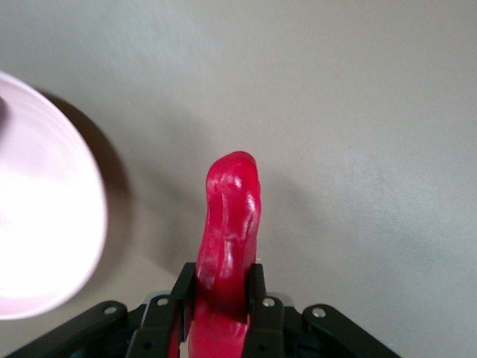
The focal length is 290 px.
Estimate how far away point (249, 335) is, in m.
0.090
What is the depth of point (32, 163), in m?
0.231
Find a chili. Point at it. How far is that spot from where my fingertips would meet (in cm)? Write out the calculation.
Where the fingertips would meet: pixel (222, 291), depth ≈ 16.4 cm
Chili: pixel (232, 215), depth ≈ 13.3 cm
Forward = object depth − fingertip depth = 13.3 − 16.4 = -3.1 cm
Right of the fingertips ≈ 0.7 cm
Down from the fingertips ≈ -4.7 cm
Distance = √(forward² + right² + down²) = √((-3.1)² + 0.7² + (-4.7)²) = 5.7 cm
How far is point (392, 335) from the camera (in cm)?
25.6
